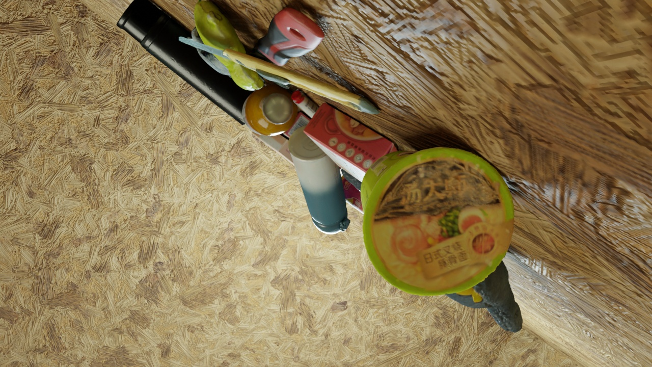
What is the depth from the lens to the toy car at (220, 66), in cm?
56.4
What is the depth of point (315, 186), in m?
0.674
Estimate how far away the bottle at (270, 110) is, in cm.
64.6
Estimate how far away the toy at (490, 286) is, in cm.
62.7
